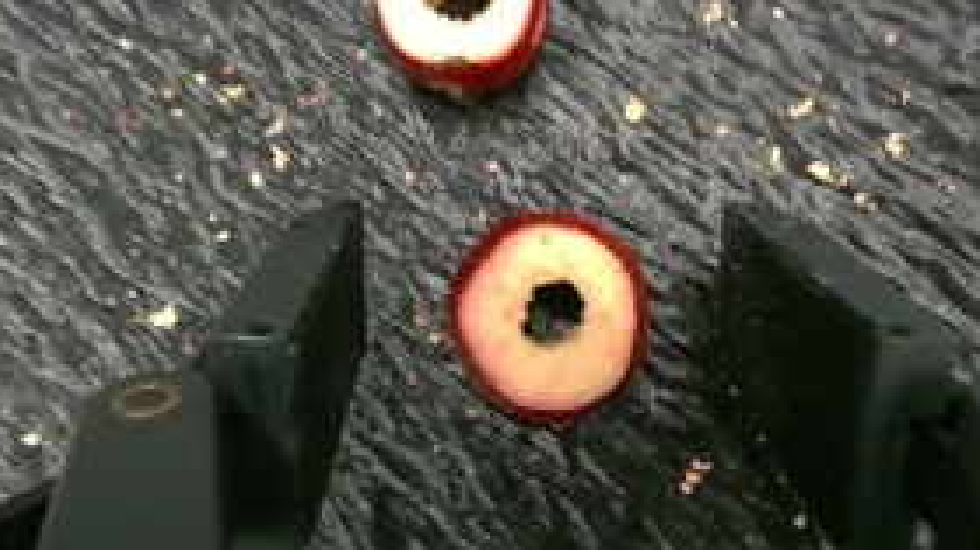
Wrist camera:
Quick check: width of the cored red fruit at <544, 303>?
Answer: Around 28 millimeters, I'd say.
What's the distance from my viewpoint to the cored red fruit at <544, 303>?
Answer: About 113 millimeters.
How far from the camera would you say the round black plate is?
Answer: That's 140 millimeters.
